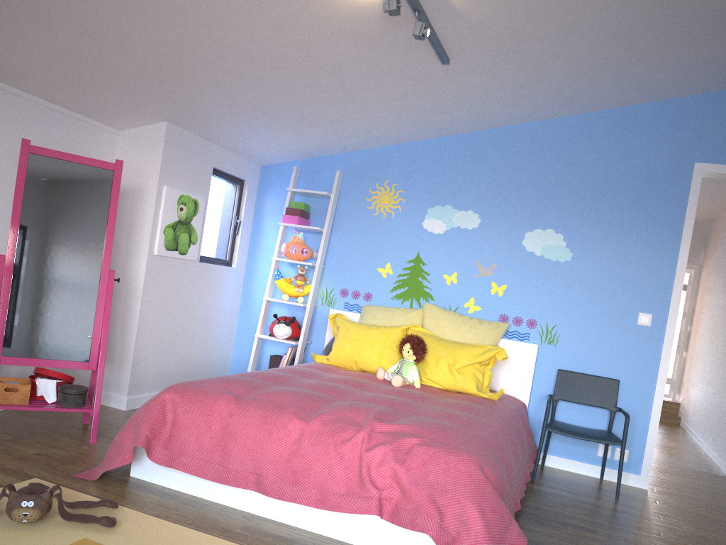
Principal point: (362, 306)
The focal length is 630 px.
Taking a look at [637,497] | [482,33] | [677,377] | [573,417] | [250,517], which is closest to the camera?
[250,517]

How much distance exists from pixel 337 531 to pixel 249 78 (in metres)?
2.35

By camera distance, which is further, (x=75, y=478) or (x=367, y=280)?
(x=367, y=280)

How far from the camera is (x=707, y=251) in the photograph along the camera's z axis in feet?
31.2

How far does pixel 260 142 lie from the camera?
4.48 metres

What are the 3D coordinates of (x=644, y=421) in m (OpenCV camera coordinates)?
(1.83, 0.74, 4.10)

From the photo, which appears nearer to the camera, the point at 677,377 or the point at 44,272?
the point at 44,272

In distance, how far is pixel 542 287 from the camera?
4.33 metres

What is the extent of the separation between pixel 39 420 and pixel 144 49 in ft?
6.77

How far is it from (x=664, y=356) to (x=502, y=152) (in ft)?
5.75

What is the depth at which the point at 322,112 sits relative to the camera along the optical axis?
394 cm

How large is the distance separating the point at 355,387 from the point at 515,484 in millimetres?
983

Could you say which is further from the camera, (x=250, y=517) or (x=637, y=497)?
(x=637, y=497)

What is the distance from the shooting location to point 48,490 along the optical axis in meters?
2.54

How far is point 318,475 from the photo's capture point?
97.7 inches

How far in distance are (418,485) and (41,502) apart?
4.36ft

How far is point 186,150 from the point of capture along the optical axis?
13.6 ft

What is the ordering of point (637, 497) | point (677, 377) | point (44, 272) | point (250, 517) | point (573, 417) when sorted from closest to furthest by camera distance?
1. point (250, 517)
2. point (44, 272)
3. point (637, 497)
4. point (573, 417)
5. point (677, 377)

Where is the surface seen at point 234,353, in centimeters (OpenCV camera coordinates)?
(-105, 37, 513)

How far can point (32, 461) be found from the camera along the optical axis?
2.84 m

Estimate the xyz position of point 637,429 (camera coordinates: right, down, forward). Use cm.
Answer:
(179, 80, 411)

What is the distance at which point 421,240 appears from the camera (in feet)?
15.2

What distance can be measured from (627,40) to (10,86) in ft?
10.5
